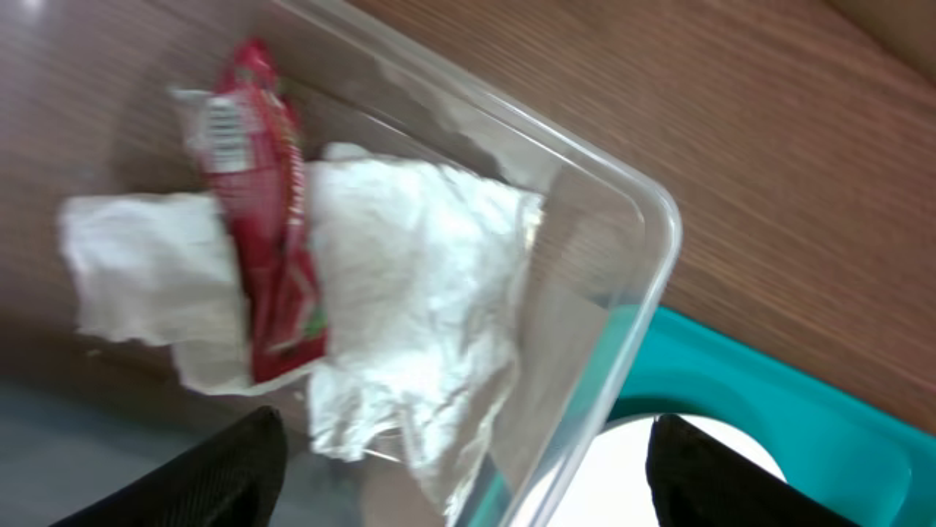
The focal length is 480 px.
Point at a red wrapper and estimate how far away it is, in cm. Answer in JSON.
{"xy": [252, 158], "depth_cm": 19.7}
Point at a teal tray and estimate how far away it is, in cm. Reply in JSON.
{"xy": [856, 458], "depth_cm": 31.4}
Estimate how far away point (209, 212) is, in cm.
20.4
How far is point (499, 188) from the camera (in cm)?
23.5
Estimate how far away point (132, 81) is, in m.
0.210
